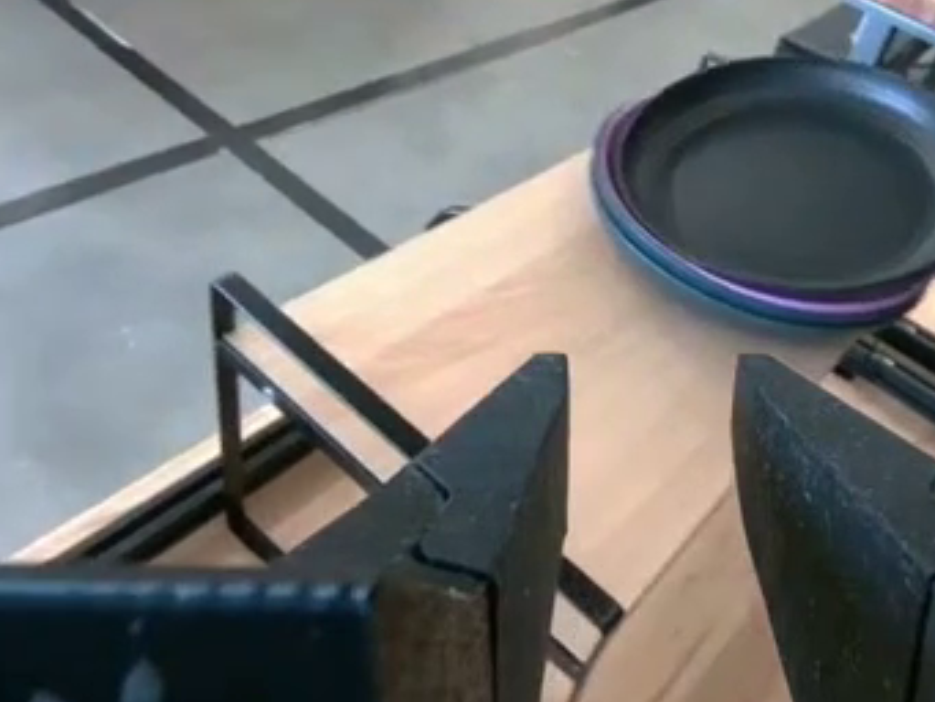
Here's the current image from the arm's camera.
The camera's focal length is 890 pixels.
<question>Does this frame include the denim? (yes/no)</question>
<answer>no</answer>
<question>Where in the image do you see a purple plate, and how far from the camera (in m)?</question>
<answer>[719, 286], 0.432m</answer>
